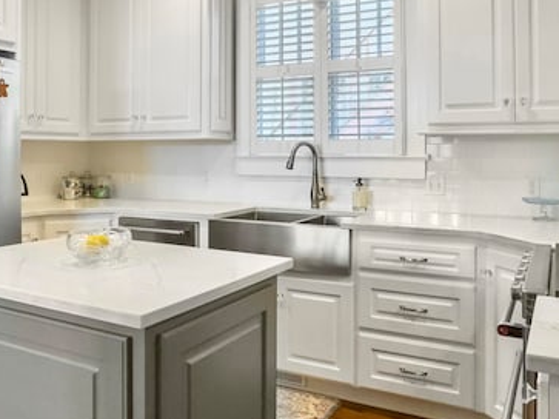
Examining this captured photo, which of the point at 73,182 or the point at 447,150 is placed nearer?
the point at 447,150

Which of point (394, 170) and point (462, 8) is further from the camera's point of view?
point (394, 170)

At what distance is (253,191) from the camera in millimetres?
3634

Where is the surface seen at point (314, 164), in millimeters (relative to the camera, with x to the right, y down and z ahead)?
(215, -282, 3355)

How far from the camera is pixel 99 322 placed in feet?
4.51

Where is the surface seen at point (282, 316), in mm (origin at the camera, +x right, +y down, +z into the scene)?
(16, 550, 2963)

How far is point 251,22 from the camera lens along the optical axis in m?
3.51

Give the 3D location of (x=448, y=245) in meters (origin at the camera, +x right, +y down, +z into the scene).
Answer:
(0.76, 0.16, 2.53)

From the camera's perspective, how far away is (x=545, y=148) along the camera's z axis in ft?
9.27

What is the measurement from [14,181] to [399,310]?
6.56 feet

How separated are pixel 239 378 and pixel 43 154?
2.85 m

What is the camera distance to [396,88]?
10.3 feet

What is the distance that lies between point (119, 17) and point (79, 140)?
902 mm

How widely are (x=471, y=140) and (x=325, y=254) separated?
104cm

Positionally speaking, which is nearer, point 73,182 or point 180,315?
point 180,315

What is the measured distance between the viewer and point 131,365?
4.38ft

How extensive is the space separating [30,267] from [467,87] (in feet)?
6.80

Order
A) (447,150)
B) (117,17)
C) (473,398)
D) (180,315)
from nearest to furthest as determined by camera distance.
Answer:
(180,315) → (473,398) → (447,150) → (117,17)

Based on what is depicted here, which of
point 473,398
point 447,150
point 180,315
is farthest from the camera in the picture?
point 447,150

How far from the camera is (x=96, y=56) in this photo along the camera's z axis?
3.75 m

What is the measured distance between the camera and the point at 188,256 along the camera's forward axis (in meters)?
1.86

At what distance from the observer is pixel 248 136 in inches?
141

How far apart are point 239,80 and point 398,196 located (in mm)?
1275
